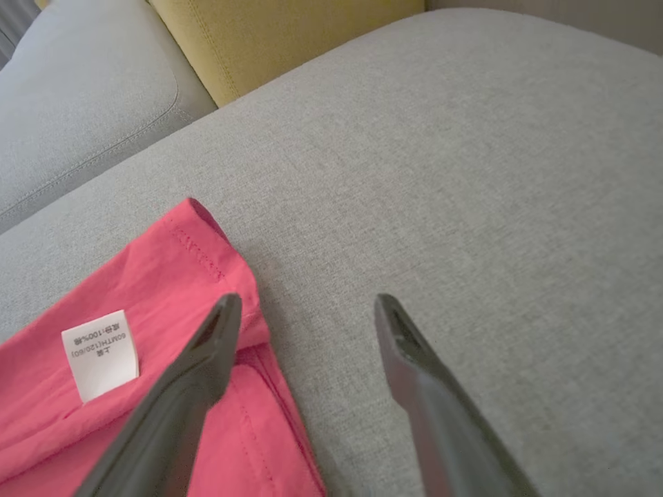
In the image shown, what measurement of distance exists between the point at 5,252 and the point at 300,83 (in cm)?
29.7

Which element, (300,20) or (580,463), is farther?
(300,20)

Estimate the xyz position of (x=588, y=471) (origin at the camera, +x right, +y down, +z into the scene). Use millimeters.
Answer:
(81, 70, 105)

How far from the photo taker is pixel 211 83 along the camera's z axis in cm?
47.1

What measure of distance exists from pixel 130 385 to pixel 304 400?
7.3 centimetres

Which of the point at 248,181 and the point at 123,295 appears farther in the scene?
the point at 248,181

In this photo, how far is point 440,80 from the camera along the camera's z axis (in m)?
0.25

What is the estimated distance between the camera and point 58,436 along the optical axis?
0.404 ft

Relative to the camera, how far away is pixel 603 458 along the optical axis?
106 millimetres

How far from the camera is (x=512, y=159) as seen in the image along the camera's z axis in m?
0.19

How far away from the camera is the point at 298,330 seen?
0.15 metres

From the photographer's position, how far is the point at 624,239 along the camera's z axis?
0.15 m

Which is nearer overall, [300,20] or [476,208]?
[476,208]

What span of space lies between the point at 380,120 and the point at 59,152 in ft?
1.53

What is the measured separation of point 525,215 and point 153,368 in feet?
0.58

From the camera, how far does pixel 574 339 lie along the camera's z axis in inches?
5.04

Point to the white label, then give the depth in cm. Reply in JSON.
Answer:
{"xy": [101, 353], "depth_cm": 13.4}

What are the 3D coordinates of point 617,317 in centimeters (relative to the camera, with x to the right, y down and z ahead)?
(10.6, 2.6, 13.0)
